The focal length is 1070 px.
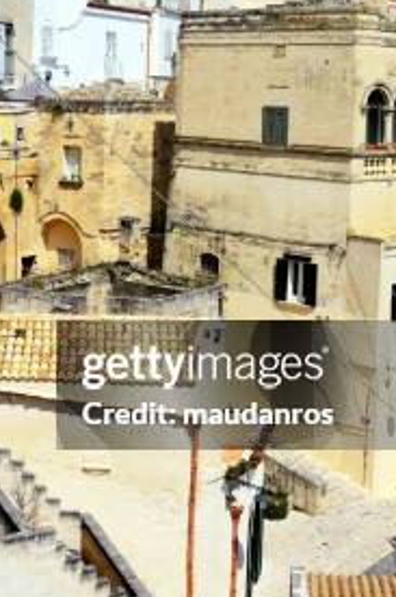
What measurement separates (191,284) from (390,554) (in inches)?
315

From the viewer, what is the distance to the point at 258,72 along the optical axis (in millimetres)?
29936

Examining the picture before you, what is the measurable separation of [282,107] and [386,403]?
27.8ft

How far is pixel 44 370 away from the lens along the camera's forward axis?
62.9 feet

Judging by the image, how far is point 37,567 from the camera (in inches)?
568

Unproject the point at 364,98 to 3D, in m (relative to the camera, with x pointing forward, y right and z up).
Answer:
(27.70, 4.35, 5.20)

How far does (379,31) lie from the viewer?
2773 cm

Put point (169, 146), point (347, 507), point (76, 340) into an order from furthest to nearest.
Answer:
point (169, 146)
point (347, 507)
point (76, 340)

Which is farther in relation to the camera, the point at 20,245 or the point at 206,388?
the point at 20,245

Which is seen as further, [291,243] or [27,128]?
[27,128]

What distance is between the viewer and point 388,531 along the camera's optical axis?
1042 inches

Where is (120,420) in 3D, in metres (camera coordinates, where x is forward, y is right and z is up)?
(19.25, -1.38, -2.12)

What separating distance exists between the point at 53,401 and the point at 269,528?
28.0 ft

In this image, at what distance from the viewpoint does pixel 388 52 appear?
92.1ft

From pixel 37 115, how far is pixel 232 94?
8951 millimetres

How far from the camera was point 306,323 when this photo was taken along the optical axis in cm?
2978

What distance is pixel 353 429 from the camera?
96.2ft

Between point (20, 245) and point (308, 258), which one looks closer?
point (308, 258)

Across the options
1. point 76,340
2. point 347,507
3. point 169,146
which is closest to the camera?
point 76,340

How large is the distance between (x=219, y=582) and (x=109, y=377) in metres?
4.52

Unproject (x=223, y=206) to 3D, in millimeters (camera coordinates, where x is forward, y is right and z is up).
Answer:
(31594, 768, 2712)

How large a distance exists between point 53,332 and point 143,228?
1630 cm

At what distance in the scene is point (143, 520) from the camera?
64.6 feet
